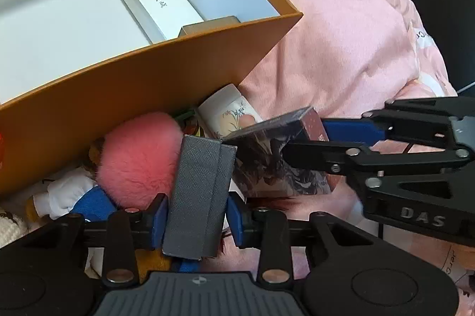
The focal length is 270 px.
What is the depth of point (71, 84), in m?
0.102
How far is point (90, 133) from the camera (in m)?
0.160
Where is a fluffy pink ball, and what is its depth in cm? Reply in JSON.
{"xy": [137, 158], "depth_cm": 17.0}
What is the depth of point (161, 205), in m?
0.126
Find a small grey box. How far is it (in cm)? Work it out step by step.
Location: (197, 197)
Edge pixels: (188, 259), (209, 138)
Apparent size = sqrt((209 - 188)**2 + (259 - 138)**2) = 123 px
Physical size ~ 6.9 cm
Distance from the camera = focal length * physical size / apparent size = 270 * 6.9 / 123 = 15.1 cm
